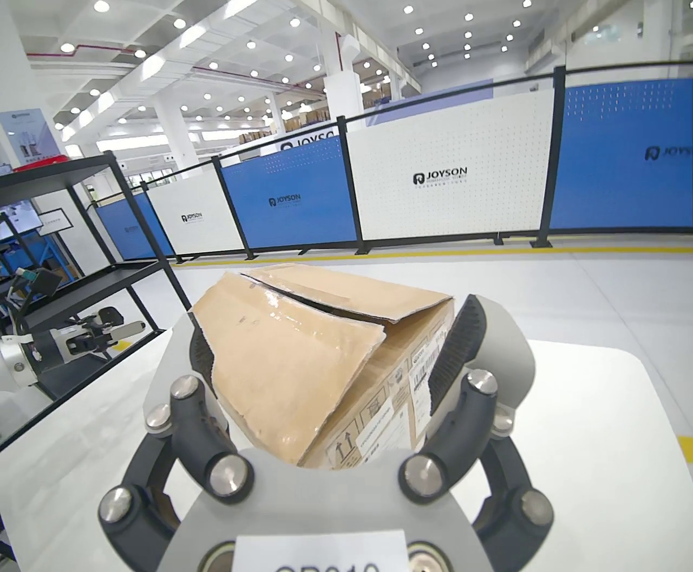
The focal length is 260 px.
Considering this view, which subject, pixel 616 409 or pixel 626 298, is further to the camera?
pixel 626 298

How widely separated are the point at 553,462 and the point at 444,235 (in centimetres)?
223.1

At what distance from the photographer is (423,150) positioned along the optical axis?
6.633ft

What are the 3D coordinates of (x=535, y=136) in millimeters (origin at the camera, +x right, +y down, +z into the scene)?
(1335, -1039, 1686)

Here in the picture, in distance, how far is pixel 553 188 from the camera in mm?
1797

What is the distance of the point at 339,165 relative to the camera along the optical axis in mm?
2282

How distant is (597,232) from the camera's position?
5.949 ft

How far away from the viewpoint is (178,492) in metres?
0.33

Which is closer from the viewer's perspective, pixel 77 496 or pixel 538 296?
pixel 77 496

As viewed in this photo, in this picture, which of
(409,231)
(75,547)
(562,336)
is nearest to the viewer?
(75,547)

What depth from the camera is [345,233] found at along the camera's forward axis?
258.9 cm

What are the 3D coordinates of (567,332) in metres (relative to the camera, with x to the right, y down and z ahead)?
(1.024, 0.199, 1.143)

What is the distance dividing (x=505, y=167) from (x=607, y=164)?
2.073 feet

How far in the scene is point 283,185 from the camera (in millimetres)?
2549

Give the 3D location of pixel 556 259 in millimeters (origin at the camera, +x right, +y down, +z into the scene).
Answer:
(1430, -188, 1672)

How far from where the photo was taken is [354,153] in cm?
222.8

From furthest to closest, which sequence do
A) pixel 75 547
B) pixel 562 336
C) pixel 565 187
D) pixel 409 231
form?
pixel 409 231 → pixel 565 187 → pixel 562 336 → pixel 75 547

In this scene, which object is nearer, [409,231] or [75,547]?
[75,547]

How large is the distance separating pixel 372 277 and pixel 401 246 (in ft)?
2.08

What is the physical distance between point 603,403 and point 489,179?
206.2cm

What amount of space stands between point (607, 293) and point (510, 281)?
46.1 centimetres

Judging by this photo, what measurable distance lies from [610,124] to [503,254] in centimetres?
104.4

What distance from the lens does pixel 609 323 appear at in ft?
3.68
